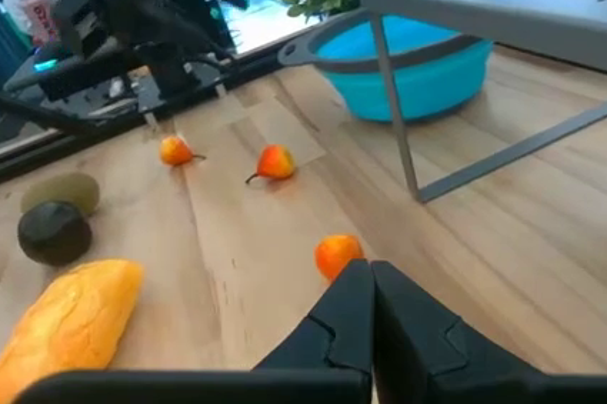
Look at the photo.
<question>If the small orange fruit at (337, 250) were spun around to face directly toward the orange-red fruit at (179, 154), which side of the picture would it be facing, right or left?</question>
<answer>left</answer>
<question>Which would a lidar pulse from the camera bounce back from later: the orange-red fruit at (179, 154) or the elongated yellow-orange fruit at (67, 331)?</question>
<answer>the orange-red fruit</answer>
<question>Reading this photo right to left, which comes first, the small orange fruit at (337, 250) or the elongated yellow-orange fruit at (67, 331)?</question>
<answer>the small orange fruit</answer>
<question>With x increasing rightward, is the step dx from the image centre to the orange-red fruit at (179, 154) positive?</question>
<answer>no</answer>
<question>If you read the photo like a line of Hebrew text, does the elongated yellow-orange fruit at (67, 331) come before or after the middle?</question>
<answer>after</answer>
